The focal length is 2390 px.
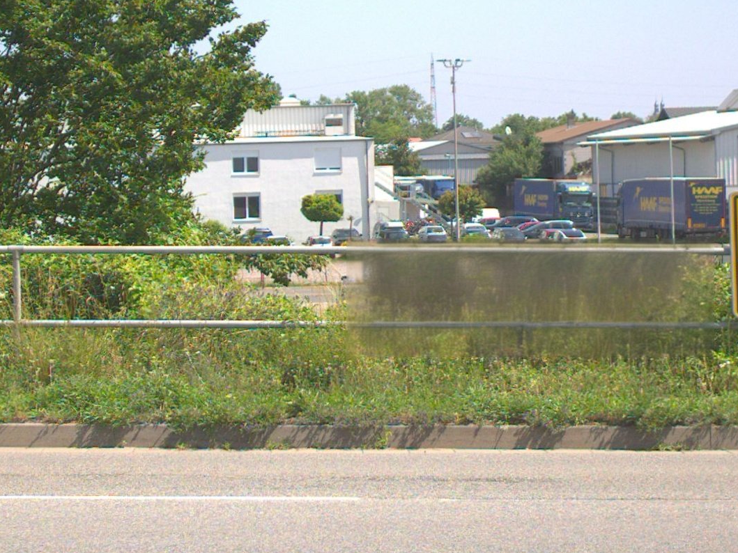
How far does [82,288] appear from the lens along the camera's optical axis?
67.3ft

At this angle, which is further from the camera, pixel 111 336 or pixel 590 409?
pixel 111 336

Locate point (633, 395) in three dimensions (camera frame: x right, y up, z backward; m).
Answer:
(1.84, -0.82, -16.74)

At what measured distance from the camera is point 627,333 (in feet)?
62.8

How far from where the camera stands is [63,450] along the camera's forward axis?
52.4ft

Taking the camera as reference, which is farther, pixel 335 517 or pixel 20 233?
pixel 20 233

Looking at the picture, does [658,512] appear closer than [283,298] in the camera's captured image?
Yes

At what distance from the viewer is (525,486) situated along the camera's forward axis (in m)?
13.7

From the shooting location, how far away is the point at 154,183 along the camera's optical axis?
2267 cm

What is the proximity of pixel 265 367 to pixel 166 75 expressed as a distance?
3.86 meters

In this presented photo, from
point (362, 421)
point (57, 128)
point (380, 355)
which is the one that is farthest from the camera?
point (57, 128)

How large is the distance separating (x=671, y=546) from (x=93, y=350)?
29.0 feet

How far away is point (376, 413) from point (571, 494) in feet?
10.5

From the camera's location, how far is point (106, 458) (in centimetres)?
1516

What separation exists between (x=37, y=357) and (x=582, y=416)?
4990 mm

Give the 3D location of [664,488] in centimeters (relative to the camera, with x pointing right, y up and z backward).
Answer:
(166, -118, -1350)

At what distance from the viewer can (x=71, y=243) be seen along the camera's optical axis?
20.9 metres

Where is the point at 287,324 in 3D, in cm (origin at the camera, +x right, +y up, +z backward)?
(-65, -38, -1907)

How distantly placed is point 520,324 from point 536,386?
2.01ft

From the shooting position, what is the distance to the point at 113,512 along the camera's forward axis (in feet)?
39.3

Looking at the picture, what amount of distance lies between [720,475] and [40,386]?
4.89 meters

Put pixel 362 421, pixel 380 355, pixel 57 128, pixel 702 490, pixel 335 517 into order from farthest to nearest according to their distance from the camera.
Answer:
pixel 57 128, pixel 380 355, pixel 362 421, pixel 702 490, pixel 335 517

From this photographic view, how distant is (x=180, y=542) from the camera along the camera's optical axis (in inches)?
427
